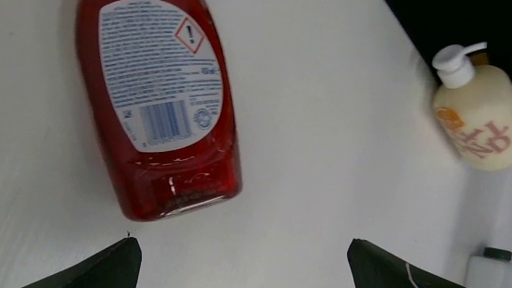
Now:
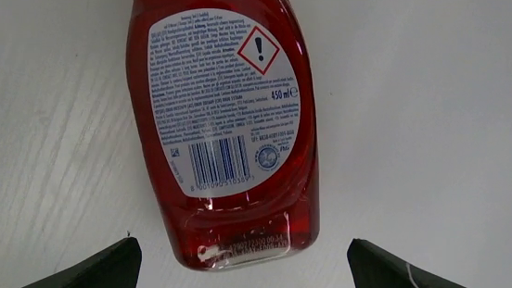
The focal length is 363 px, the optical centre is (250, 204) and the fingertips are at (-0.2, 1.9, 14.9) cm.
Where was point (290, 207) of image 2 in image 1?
[221, 161]
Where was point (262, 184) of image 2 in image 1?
[200, 140]
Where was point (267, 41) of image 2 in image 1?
[195, 29]
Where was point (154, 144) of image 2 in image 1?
[106, 109]
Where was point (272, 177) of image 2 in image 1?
[207, 135]
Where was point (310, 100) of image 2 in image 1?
[226, 81]
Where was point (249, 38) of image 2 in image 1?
[182, 25]
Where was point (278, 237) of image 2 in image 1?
[215, 185]
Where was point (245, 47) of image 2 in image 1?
[180, 31]
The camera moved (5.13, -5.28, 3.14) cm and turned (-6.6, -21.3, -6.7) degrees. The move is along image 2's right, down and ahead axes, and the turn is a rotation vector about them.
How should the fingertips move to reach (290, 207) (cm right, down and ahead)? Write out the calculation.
In image 1: (221, 161)
Lens distortion: small
With the camera's turn undone = (221, 161) rotated by (6.6, 21.3, 6.7) degrees = (368, 120)
Shift in y = 120 - 207 = -87 px
Pixels from centre = 120 - 204 = -84 px
Depth = (focal length · move down - pixels from centre · move ahead) / shift = (363 · (-5.28) - (-84) · 3.14) / (-87) = (-1916.64 - (-263.76)) / (-87) = -1652.88 / (-87) = 19.0 cm
Right of the camera = (x - centre x) · depth / focal length = (290 - 250) · 19.0 / 363 = 2.1 cm
Down from the camera = (y - centre y) · depth / focal length = (207 - 204) · 19.0 / 363 = 0.2 cm
Offset = (right, down, depth) - fingertips = (2.1, 0.2, 19.0) - (-0.2, 1.9, 14.9) = (2.3, -1.7, 4.1) cm
Between the fingers? no
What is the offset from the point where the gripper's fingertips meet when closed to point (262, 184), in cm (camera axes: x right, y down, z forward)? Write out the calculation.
In image 1: (200, 140)
Lens distortion: small
With the camera's turn undone = (200, 140) rotated by (6.6, 21.3, 6.7) degrees = (348, 96)
Shift in y = 96 - 184 = -88 px
Pixels from centre = 96 - 204 = -108 px
Depth = (focal length · move down - pixels from centre · move ahead) / shift = (363 · (-5.28) - (-108) · 3.14) / (-88) = (-1916.64 - (-339.12)) / (-88) = -1577.52 / (-88) = 17.9 cm
Right of the camera = (x - centre x) · depth / focal length = (262 - 250) · 17.9 / 363 = 0.6 cm
Down from the camera = (y - centre y) · depth / focal length = (184 - 204) · 17.9 / 363 = -1.0 cm
Offset = (right, down, depth) - fingertips = (0.6, -1.0, 17.9) - (-0.2, 1.9, 14.9) = (0.8, -2.9, 3.0) cm
Between the fingers? no
